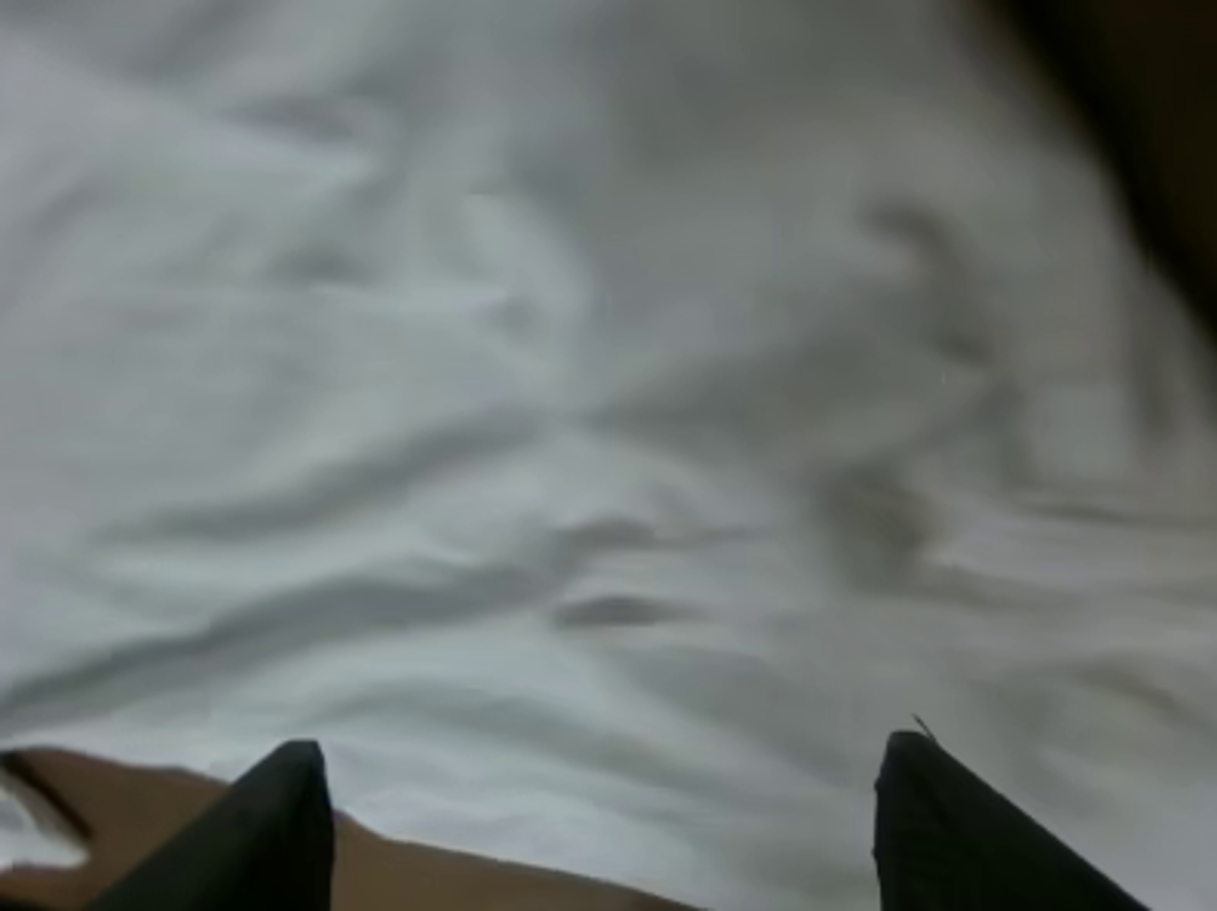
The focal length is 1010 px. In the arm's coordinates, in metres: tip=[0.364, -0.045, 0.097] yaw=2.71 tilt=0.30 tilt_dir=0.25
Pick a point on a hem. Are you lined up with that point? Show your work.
Hem: at (1101, 829)
Spot straight below the gripper: (737, 312)
Error right in the image: about 0.098 m
Error up in the image: about -0.128 m
Image right, in the arm's axes = (cos(yaw), sin(yaw)) = (cos(2.71), sin(2.71)) = (-0.908, 0.418)
Image up, in the arm's axes = (-sin(yaw), cos(yaw)) = (-0.418, -0.908)
Move = error right * image right + error up * image up = 0.098 * (-0.908, 0.418) + (-0.128) * (-0.418, -0.908) = (-0.035, 0.157) m
Goal = tip + move = (0.364, -0.045) + (-0.035, 0.157) = (0.329, 0.112) m
Length of the move = sqrt((-0.035)^2 + 0.157^2) = 0.161 m
Lined up (within 0.02 m)? 0.161 >= 0.02, so no
